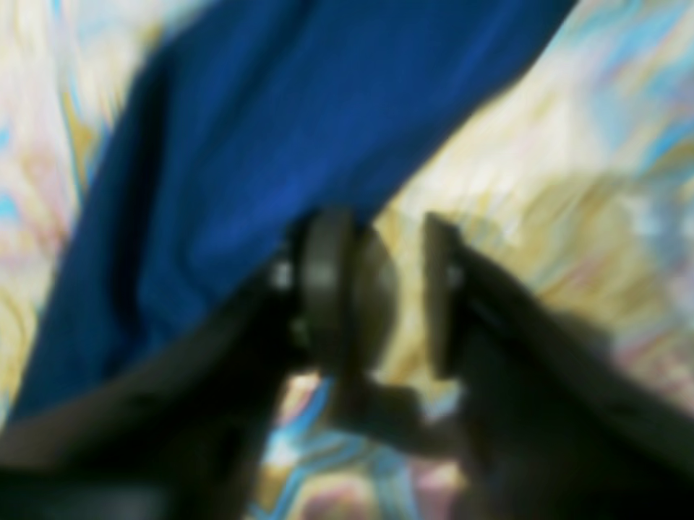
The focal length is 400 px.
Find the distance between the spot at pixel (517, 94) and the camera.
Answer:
I'd say 12.4 cm.
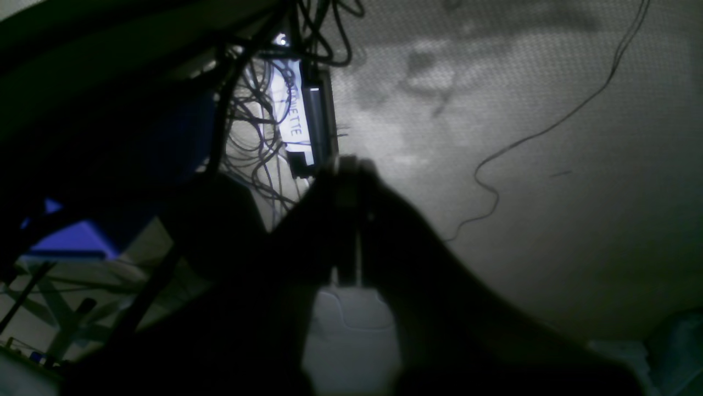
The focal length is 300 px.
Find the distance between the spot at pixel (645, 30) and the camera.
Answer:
I'd say 59.1 cm.
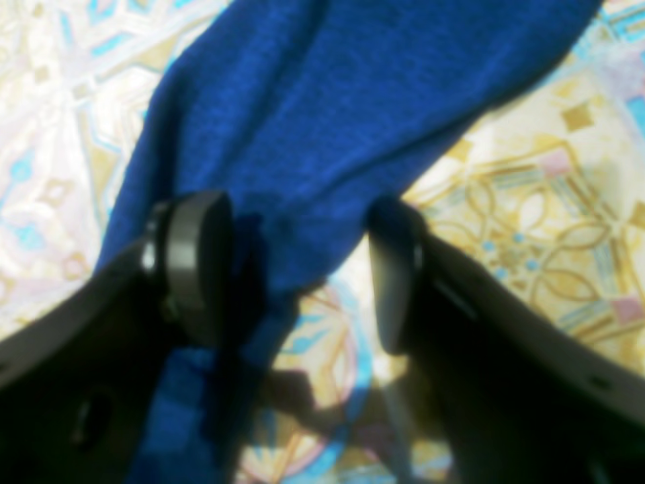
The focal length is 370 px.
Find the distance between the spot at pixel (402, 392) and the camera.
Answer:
I'd say 11.3 cm.
